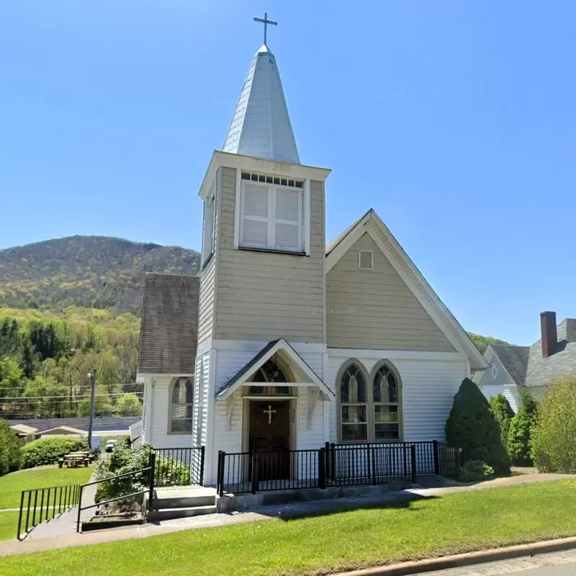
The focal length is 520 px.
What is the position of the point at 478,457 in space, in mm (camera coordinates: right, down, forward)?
(5222, 4650, 14336)

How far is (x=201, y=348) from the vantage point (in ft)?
47.3

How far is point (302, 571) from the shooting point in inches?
259

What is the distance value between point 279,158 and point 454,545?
10649 mm

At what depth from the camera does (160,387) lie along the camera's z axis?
1939cm

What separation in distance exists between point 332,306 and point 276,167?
13.9ft

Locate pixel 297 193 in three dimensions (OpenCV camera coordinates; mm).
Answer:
(272, -2652, 14641)

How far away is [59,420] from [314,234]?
67389 millimetres

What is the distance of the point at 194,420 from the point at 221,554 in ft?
24.2

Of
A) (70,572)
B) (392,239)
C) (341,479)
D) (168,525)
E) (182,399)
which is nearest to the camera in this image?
(70,572)

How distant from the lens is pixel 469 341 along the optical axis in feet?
52.8

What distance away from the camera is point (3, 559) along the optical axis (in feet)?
26.3

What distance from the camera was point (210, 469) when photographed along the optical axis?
12273mm

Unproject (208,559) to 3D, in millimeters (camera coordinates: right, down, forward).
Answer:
(-1100, 3747, 7227)

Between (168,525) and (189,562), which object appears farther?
(168,525)

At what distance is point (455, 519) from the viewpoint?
28.9 feet

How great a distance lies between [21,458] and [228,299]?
2162 centimetres

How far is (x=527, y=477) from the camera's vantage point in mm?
14266

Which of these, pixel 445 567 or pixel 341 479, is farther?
pixel 341 479

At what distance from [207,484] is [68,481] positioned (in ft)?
39.1

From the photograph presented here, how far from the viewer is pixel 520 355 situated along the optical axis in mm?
36344

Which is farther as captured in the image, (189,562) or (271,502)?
(271,502)

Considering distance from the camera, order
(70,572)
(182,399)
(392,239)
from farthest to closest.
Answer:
(182,399) → (392,239) → (70,572)
